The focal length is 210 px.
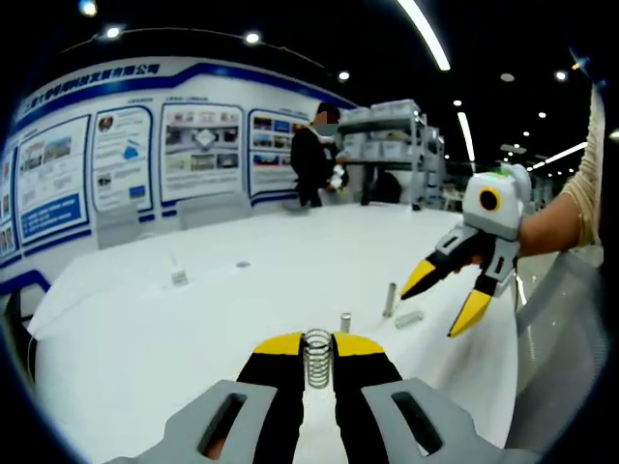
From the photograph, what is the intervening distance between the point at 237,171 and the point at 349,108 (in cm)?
238.3

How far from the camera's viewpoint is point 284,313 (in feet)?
1.026

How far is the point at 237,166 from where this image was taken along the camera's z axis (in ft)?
6.757

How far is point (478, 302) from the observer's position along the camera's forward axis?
5.06 inches

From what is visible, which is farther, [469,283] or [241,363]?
[469,283]

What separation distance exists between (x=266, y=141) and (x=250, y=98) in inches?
23.46

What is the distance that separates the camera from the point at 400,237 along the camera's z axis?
0.729 m

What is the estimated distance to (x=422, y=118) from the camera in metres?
2.149

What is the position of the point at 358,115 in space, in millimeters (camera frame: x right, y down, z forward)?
(638, -1690, 2459)

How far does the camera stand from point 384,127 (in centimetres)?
249.5

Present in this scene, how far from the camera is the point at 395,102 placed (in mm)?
2043

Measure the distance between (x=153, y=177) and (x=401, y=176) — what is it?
9.166ft

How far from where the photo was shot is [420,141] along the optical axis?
8.277 feet

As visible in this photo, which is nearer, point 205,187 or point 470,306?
point 470,306

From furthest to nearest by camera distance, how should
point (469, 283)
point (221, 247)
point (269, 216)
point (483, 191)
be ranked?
point (269, 216) → point (221, 247) → point (469, 283) → point (483, 191)

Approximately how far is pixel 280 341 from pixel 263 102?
263.3 centimetres

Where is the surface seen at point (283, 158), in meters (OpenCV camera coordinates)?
(-0.363, -0.994, 2.449)
